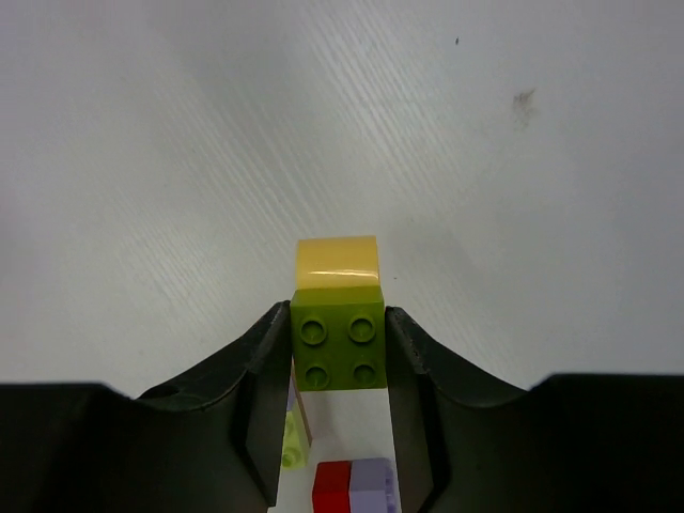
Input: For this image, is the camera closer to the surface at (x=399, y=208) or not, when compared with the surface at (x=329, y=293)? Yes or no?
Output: No
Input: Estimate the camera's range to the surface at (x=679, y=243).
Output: ~229 millimeters
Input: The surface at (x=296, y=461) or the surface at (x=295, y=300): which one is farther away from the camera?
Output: The surface at (x=296, y=461)
